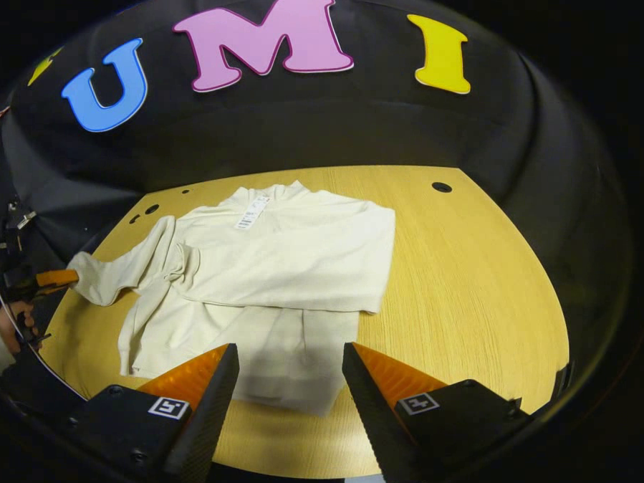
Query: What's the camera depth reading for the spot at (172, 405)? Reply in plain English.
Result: Judging by eye, the spot at (172, 405) is 5.2cm from the camera.
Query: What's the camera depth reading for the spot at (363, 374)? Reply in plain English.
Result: Judging by eye, the spot at (363, 374) is 10.3cm from the camera.
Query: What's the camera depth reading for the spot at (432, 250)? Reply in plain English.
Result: Judging by eye, the spot at (432, 250) is 37.4cm from the camera.
